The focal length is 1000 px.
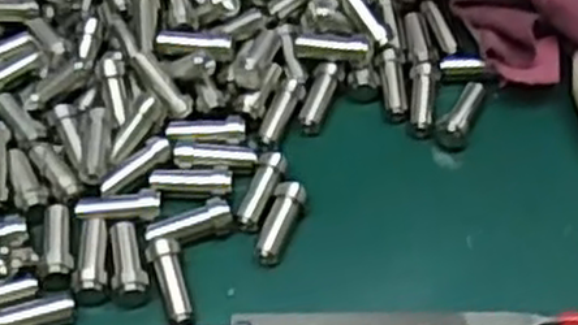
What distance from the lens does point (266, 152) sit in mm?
328

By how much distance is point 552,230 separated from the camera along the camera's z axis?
1.026 feet

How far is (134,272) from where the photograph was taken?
30.1 centimetres

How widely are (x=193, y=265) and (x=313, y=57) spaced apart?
0.294 ft

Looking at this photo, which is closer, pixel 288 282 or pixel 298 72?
pixel 288 282

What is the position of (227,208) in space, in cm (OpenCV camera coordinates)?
(-1.9, 1.4, 31.2)

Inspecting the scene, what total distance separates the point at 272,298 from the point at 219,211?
0.032 m

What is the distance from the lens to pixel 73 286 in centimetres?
29.7

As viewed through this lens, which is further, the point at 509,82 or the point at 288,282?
the point at 509,82

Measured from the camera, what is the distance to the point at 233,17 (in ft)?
1.158

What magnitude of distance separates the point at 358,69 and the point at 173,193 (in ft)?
0.257

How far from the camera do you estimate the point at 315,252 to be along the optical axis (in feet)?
1.030

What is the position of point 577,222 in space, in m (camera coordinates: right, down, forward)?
(0.091, 0.019, 0.314)

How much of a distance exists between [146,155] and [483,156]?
112 mm

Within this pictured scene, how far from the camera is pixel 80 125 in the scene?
331 mm

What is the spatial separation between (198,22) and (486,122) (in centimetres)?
10.7

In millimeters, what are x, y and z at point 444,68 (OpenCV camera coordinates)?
(55, -33, 349)

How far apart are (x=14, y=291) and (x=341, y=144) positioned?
11.5 cm

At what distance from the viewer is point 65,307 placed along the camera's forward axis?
0.295 meters

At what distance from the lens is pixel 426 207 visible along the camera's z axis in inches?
12.77

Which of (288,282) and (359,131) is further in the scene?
(359,131)
